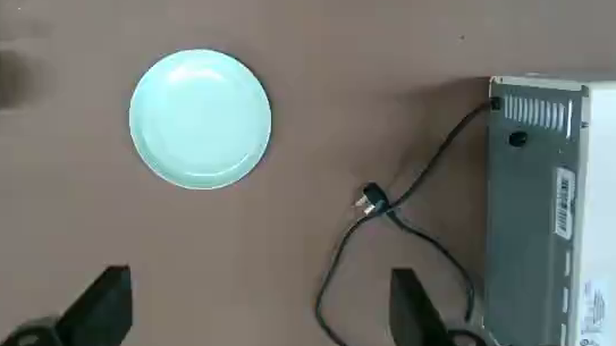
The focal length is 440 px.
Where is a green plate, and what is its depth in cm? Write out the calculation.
Pixel: (200, 115)
Opposite edges: (129, 119), (270, 119)
Size in the image = 270 - 129 = 141 px
Real size ≈ 18.6 cm
Depth = focal length × real size / size in the image = 440 × 18.6 / 141 = 58.0 cm
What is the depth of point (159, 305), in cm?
63.8
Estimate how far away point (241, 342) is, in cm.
64.9
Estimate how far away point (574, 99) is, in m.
0.409
